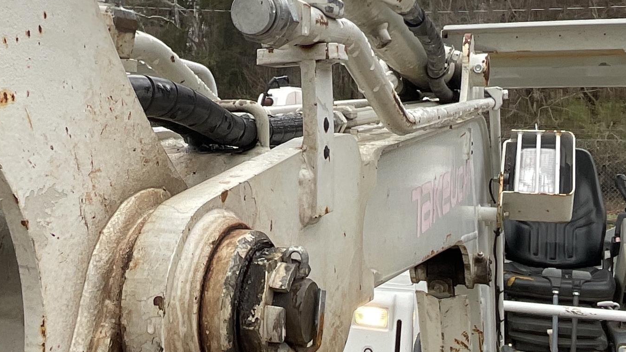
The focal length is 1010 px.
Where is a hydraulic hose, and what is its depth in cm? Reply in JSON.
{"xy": [207, 116], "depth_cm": 139.3}
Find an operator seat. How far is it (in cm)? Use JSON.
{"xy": [560, 254], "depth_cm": 382.5}
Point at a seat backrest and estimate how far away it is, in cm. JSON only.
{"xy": [565, 234], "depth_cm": 384.4}
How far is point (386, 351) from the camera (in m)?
2.925
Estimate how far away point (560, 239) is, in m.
3.833
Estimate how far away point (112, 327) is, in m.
1.178
